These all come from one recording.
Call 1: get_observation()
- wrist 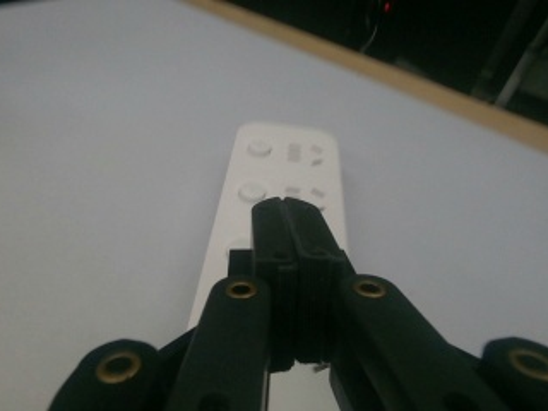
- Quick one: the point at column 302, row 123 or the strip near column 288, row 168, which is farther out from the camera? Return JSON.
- {"answer": "point at column 302, row 123"}
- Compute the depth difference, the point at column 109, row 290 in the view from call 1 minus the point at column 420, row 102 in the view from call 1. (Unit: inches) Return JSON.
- {"answer_in": -7.6}
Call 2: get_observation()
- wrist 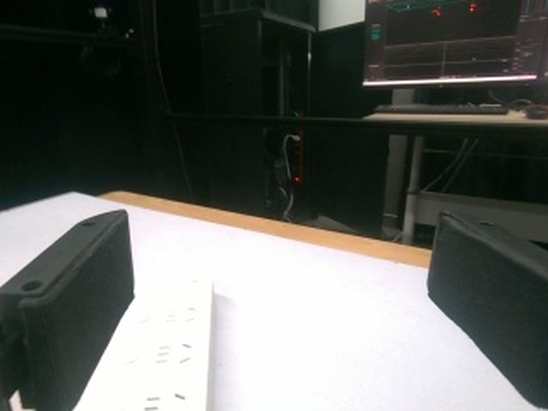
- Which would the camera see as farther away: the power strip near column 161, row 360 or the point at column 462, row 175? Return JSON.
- {"answer": "point at column 462, row 175"}
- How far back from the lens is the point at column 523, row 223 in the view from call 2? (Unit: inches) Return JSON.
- {"answer_in": 57.7}
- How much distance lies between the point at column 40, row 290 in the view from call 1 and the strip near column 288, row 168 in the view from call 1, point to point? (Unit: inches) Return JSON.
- {"answer_in": 6.0}
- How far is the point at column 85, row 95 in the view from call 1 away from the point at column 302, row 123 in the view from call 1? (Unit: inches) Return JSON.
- {"answer_in": 7.6}
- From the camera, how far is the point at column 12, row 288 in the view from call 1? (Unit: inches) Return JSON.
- {"answer_in": 7.0}
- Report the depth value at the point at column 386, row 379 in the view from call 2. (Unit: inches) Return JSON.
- {"answer_in": 10.4}
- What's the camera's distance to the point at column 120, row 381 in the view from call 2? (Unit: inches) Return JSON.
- {"answer_in": 8.4}
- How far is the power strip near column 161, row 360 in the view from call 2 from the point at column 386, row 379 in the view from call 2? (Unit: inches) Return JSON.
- {"answer_in": 6.0}
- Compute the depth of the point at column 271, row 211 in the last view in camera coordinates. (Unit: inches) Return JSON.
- {"answer_in": 82.5}
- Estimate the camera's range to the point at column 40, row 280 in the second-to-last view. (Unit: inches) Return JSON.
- {"answer_in": 7.2}
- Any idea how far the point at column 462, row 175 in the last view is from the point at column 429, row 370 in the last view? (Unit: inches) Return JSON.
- {"answer_in": 74.7}
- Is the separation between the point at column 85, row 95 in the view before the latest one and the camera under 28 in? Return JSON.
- {"answer": true}
